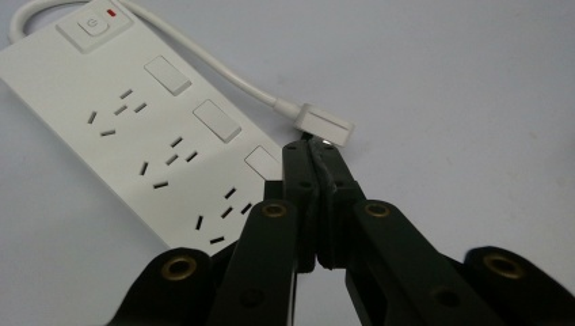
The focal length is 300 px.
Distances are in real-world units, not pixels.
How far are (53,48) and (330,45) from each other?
19.1 centimetres

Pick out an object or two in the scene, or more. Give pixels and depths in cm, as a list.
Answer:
- white power strip (136, 128): 17.1 cm
- flat white plug (328, 122): 18.1 cm

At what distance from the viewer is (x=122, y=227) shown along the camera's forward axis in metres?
0.176

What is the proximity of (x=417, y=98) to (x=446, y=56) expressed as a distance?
0.193 ft

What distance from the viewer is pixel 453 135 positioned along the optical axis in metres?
0.234

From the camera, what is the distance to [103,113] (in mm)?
171

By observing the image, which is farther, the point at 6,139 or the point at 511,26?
the point at 511,26

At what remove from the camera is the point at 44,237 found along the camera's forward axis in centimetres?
16.8

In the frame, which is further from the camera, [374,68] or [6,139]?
[374,68]

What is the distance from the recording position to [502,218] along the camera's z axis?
21.9 centimetres

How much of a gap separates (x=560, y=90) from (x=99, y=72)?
38.2 cm

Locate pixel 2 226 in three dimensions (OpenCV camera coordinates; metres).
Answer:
(-0.162, 0.036, 0.166)

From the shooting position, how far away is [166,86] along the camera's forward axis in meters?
0.182

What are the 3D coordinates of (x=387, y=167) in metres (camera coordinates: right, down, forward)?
(0.073, 0.003, 0.215)

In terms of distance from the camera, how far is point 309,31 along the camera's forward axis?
9.57 inches

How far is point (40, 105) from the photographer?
0.549 ft

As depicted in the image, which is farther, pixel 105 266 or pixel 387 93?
pixel 387 93
